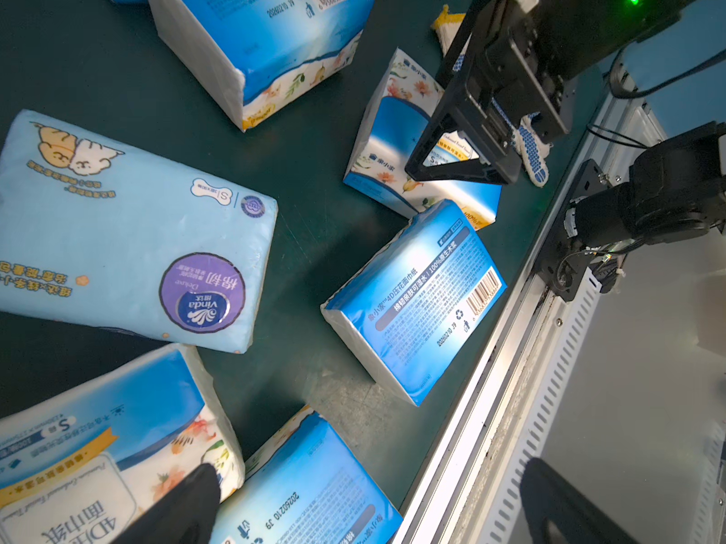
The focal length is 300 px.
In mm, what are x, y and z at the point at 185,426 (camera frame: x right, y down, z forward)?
(-94, 77, 160)

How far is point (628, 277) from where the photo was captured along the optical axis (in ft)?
1.465

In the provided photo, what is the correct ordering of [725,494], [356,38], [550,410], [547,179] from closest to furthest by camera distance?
[356,38]
[550,410]
[547,179]
[725,494]

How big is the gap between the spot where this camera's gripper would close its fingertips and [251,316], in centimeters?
12.7

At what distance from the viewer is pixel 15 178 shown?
157 millimetres

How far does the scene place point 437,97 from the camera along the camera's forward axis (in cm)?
25.8

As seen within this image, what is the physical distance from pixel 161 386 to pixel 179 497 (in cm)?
10.8

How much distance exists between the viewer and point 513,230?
369 mm

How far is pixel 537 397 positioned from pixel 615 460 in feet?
0.550

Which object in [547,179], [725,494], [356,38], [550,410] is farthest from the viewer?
[725,494]

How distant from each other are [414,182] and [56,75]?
0.857ft

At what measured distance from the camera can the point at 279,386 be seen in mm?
243

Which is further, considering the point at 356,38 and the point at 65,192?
the point at 356,38

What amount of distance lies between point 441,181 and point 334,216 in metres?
0.098

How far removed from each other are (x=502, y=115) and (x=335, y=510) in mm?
247

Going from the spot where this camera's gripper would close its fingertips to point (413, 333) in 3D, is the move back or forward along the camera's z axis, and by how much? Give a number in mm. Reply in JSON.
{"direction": "forward", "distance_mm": 126}

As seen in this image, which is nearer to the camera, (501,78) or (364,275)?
(501,78)

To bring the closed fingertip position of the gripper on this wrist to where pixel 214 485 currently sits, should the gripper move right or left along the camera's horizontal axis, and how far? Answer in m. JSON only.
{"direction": "left", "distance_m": 0.043}

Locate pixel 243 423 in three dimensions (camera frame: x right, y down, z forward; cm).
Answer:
(-9.1, 10.9, 23.0)

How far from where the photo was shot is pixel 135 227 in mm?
174

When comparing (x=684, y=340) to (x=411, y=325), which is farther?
(x=684, y=340)

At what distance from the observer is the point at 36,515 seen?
133 mm

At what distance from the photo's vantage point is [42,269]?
6.16 inches

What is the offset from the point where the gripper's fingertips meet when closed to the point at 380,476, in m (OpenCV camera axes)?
(0.013, 0.117, 0.173)

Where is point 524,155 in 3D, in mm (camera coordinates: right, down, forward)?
(203, -135, 383)

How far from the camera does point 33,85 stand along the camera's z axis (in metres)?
0.213

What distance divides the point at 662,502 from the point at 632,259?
333mm
